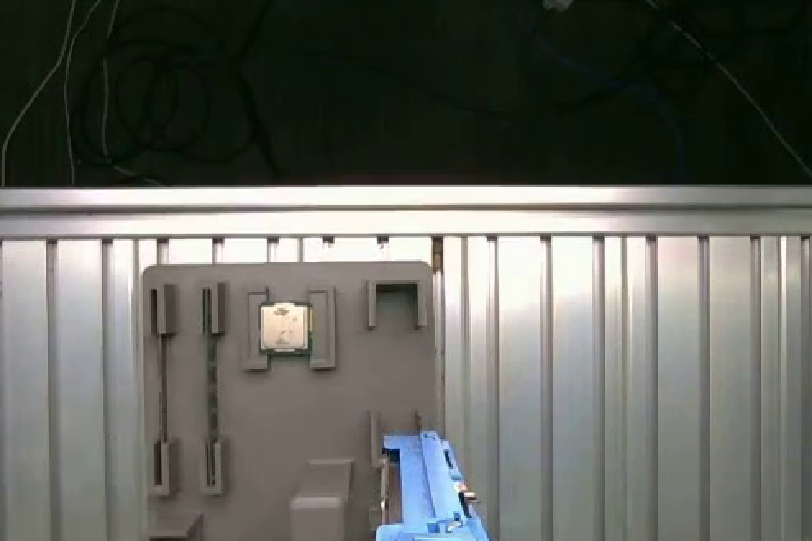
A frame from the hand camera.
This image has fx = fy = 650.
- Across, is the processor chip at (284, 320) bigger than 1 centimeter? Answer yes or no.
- yes
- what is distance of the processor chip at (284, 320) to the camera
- The camera is 0.450 meters from the processor chip at (284, 320).
